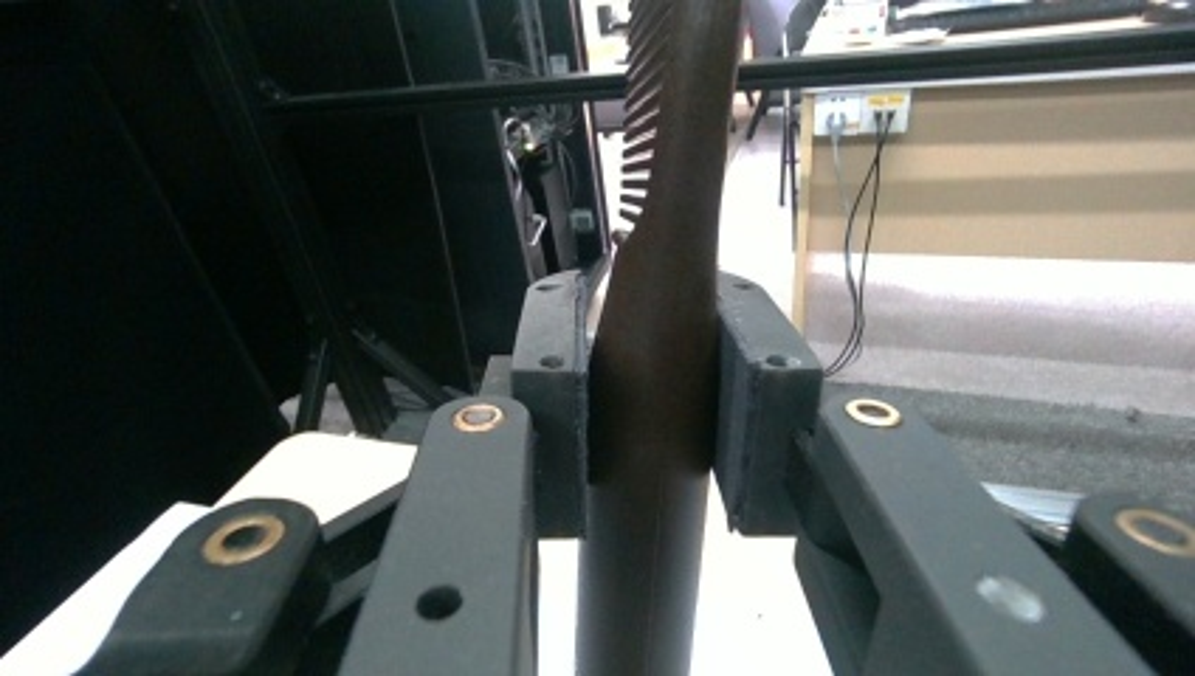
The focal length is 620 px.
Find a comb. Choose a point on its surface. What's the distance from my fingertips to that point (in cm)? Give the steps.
Where the fingertips would meet: pixel (645, 373), depth ≈ 11.2 cm
Comb: pixel (663, 254), depth ≈ 9.0 cm
Forward = object depth - fingertip depth = 9.0 - 11.2 = -2.2 cm
Right of the fingertips ≈ 0.1 cm
Down from the fingertips ≈ -1.9 cm
Distance = sqrt(forward^2 + right^2 + down^2) = sqrt((-2.2)^2 + 0.1^2 + (-1.9)^2) = 2.9 cm
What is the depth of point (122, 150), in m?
1.00
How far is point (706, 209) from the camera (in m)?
0.09
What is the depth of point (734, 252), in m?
2.21
